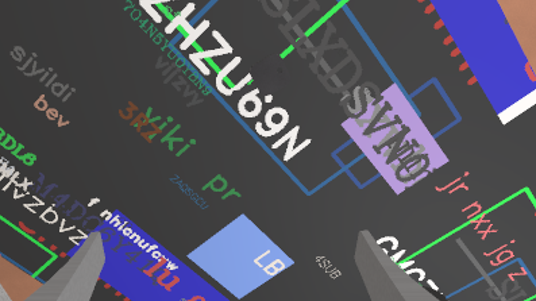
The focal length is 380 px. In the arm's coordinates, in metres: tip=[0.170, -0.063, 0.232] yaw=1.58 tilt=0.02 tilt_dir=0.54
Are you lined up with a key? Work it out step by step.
Key: at (265, 77)
Where the gripper would land: (225, 99)
Gap right in the image ≈ 0.027 m
Gap up in the image ≈ 0.017 m
Image right, in the arm's axes = (cos(yaw), sin(yaw)) = (cos(1.58), sin(1.58)) = (-0.009, 1.000)
Image up, in the arm's axes = (-sin(yaw), cos(yaw)) = (-1.000, -0.009)
Move = gap right × image right + gap up × image up = 0.027 × (-0.009, 1.000) + 0.017 × (-1.000, -0.009) = (-0.017, 0.027) m
New position = tip + move = (0.170, -0.063) + (-0.017, 0.027) = (0.153, -0.036) m
Length of the move = √((-0.017)² + 0.027²) = 0.032 m
Lined up (within 0.02 m)? 0.032 ≥ 0.02, so no
